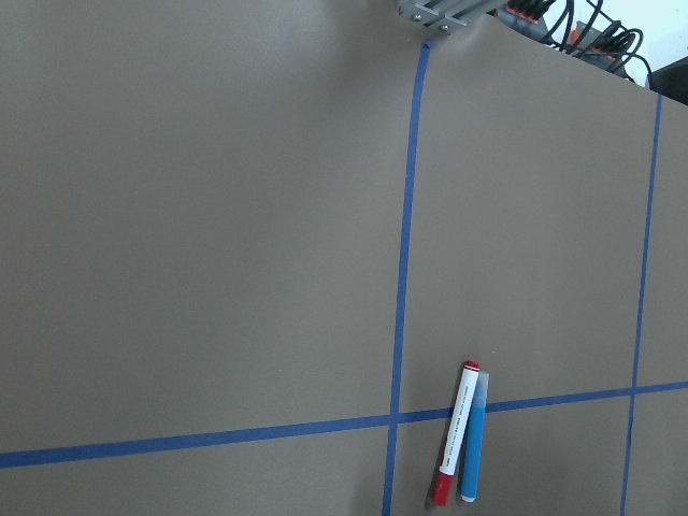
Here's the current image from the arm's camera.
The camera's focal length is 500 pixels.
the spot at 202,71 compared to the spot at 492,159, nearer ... the spot at 202,71
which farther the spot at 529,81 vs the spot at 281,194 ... the spot at 529,81
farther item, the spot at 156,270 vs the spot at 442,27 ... the spot at 442,27
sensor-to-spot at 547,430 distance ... 23.0 inches
